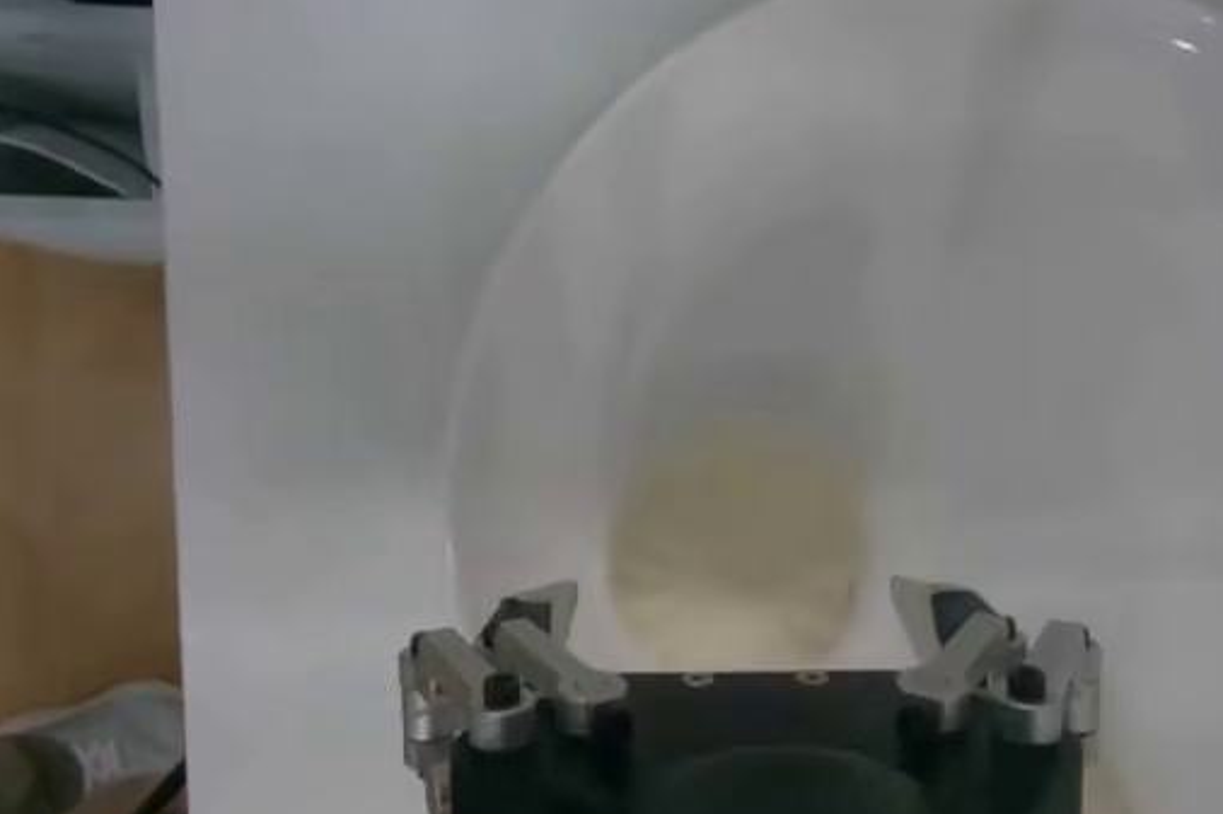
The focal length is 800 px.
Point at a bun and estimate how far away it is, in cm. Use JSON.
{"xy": [738, 544], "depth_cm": 25.4}
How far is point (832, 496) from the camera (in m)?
0.254
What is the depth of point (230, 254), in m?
0.243
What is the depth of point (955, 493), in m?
0.255
